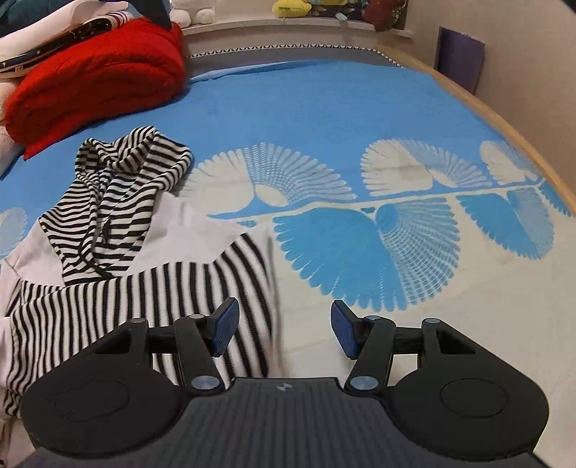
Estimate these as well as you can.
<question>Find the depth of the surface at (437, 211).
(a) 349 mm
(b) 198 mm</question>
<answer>(a)</answer>
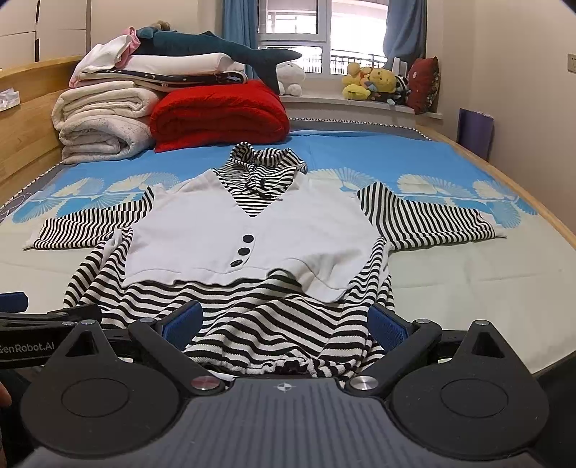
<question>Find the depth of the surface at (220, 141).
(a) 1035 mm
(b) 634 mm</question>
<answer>(a)</answer>
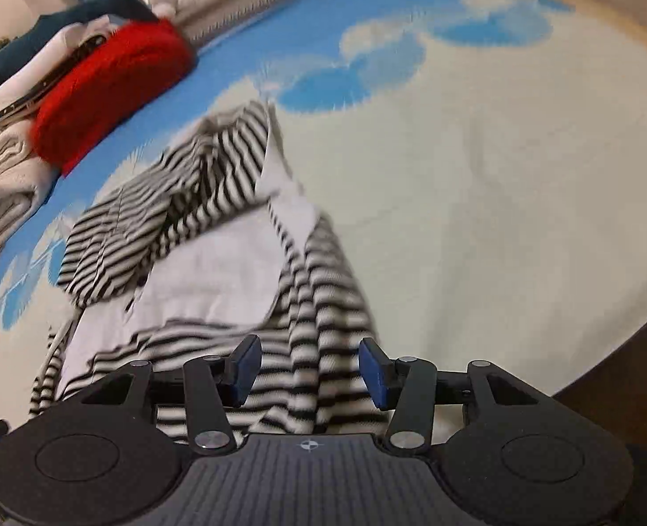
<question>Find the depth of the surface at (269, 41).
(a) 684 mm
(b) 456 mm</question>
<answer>(a)</answer>
